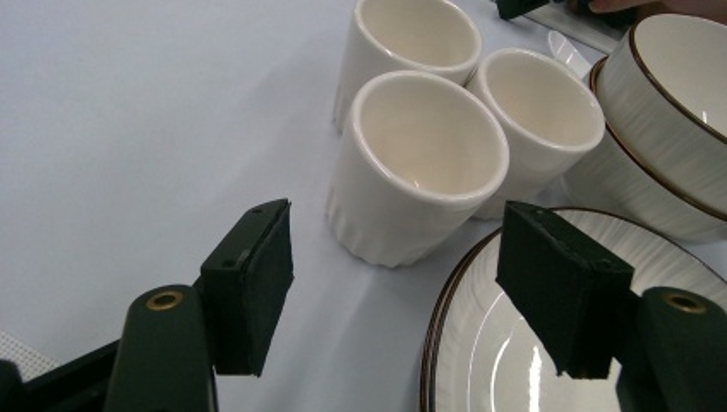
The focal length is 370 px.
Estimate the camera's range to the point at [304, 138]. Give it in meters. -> Roughly 0.210 m.
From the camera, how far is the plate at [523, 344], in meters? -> Roughly 0.168 m.
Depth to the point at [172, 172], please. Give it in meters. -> Roughly 0.180 m.
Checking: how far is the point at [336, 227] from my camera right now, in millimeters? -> Roughly 174 mm.
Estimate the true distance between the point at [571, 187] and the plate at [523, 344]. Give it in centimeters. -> Roughly 9.2 cm.
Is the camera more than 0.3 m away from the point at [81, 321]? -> Nope.
